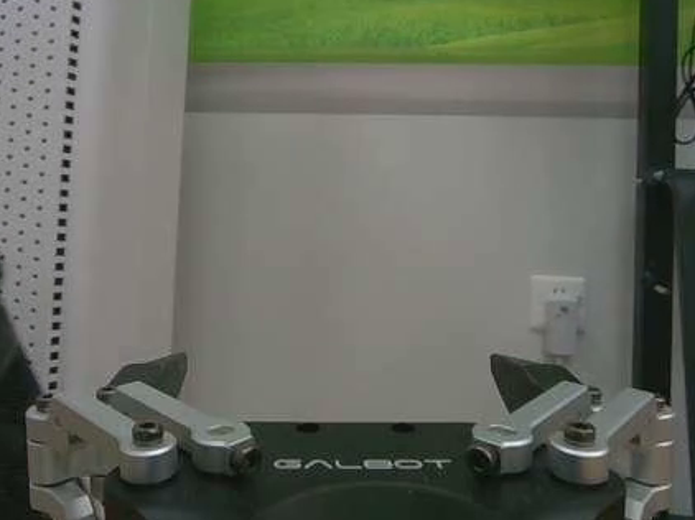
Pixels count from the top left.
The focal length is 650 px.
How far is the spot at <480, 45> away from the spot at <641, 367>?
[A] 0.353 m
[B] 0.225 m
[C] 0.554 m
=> [C] 0.554 m
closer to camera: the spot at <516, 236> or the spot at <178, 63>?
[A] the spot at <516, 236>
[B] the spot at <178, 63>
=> [B] the spot at <178, 63>
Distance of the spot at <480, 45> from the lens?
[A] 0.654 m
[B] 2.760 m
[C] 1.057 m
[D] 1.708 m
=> [C] 1.057 m
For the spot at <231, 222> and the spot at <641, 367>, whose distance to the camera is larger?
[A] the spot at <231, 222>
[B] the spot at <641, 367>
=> [A] the spot at <231, 222>
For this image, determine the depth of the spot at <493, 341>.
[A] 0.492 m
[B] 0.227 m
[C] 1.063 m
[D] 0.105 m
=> [C] 1.063 m
